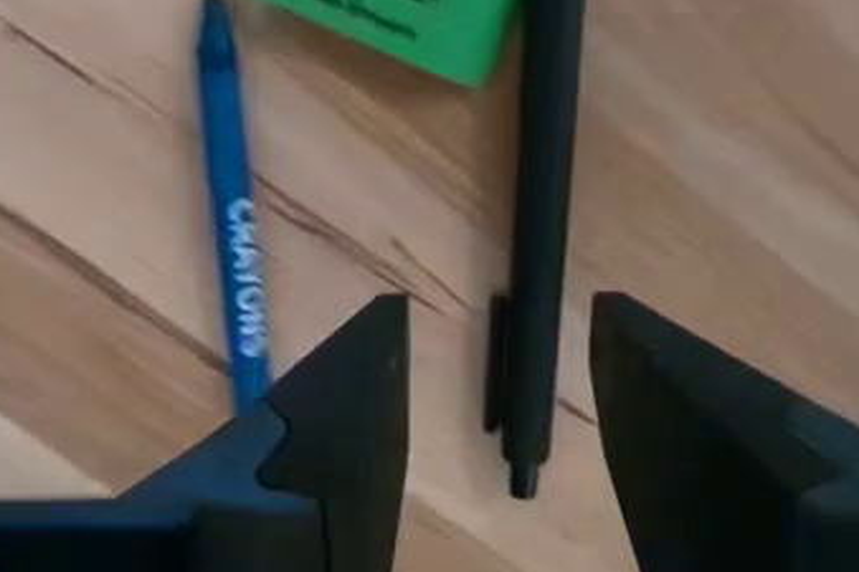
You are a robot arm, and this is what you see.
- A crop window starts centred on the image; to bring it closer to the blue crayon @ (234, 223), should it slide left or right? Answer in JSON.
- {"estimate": "left"}
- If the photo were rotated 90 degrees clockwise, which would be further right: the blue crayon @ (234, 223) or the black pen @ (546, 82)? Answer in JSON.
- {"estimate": "the black pen"}
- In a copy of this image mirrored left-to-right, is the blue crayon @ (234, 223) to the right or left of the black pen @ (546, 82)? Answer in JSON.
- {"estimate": "right"}
